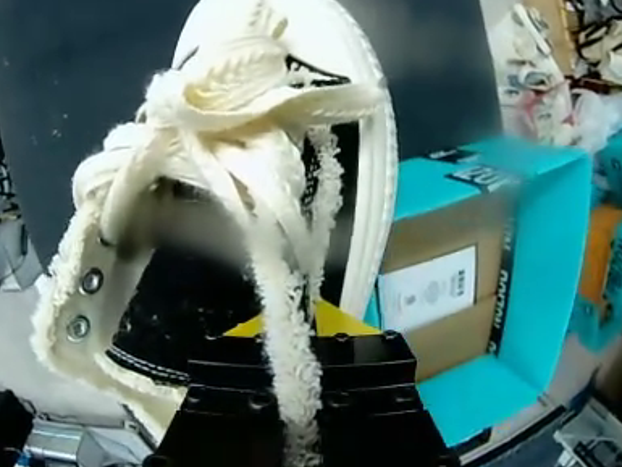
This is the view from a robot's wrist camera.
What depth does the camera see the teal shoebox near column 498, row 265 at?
The depth is 48.8 cm.
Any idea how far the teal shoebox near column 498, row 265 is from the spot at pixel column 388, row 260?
~20.0 cm
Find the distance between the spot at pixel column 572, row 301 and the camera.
The camera is 35.2 cm from the spot at pixel column 572, row 301.
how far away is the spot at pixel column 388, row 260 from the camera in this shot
Somewhere near 44.9 cm.
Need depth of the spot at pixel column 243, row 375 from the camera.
Its depth is about 7.8 cm.
